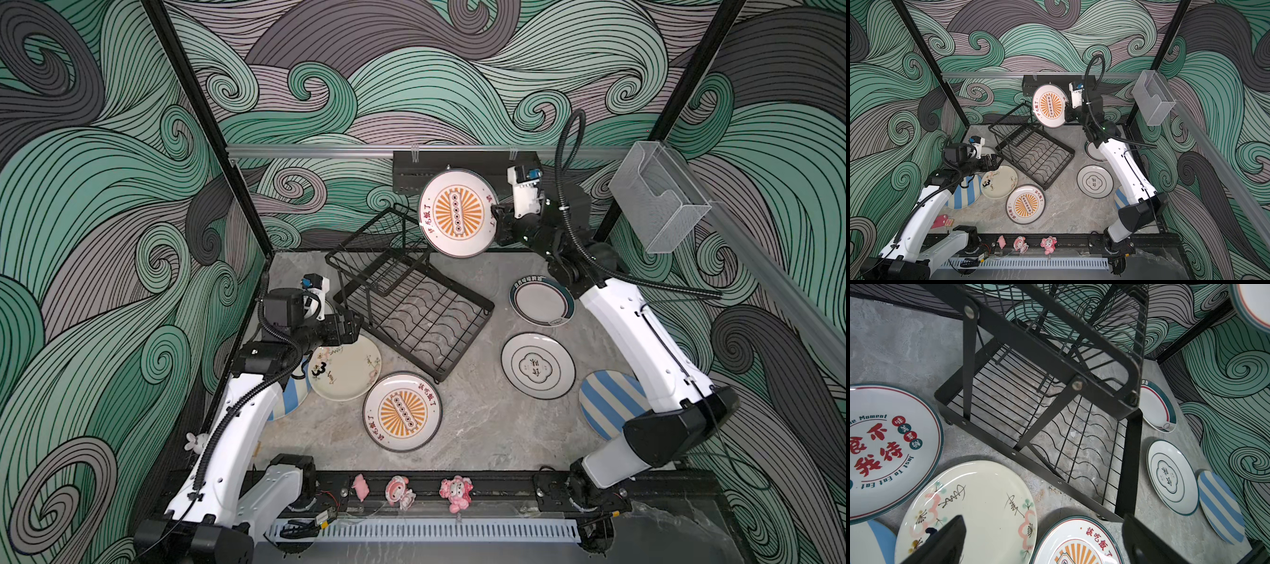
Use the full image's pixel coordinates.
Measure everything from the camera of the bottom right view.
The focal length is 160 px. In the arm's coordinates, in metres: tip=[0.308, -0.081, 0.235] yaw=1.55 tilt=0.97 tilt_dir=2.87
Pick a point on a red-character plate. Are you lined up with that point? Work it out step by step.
Red-character plate: at (872, 455)
Going straight down, the gripper lands at: (998, 517)
Offset right in the image ≈ -0.199 m
Offset up in the image ≈ 0.083 m
Image right, in the arm's axes = (cos(yaw), sin(yaw)) = (cos(1.55), sin(1.55)) = (0.021, 1.000)
Image up, in the arm's axes = (-sin(yaw), cos(yaw)) = (-1.000, 0.021)
Move = offset right × image right + offset up × image up = -0.199 × (0.021, 1.000) + 0.083 × (-1.000, 0.021) = (-0.087, -0.197) m
Target = tip + move = (0.308, -0.081) + (-0.087, -0.197) = (0.221, -0.278) m
Distance to move = √((-0.087)² + (-0.197)²) = 0.215 m
Lined up (within 0.02 m)? 0.215 ≥ 0.02, so no
